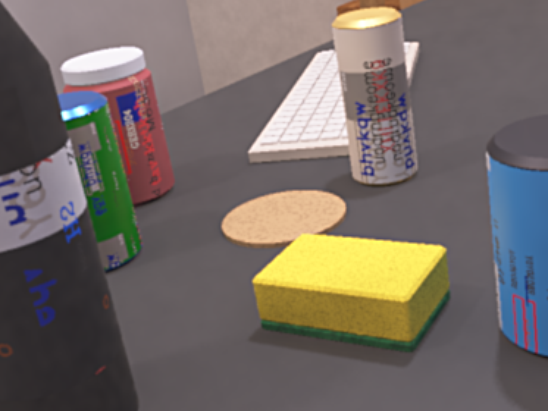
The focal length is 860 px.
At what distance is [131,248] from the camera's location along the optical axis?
0.624 meters

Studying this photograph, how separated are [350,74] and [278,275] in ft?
0.711

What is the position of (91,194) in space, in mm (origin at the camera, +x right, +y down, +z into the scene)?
(-126, -8, 593)

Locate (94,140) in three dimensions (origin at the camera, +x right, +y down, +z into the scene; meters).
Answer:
(-0.122, -0.045, 0.585)

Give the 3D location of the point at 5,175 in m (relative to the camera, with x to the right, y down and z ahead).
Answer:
(-0.115, -0.013, 0.369)

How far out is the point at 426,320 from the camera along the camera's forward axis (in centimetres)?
47.7

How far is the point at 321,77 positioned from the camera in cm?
96.8

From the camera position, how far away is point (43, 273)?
1.276 feet

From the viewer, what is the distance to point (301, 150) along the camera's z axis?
30.21 inches

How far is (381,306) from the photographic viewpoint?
457 mm

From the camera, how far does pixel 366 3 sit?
2456mm

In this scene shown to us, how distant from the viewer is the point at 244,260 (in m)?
0.601

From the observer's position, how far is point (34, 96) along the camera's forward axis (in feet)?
1.224
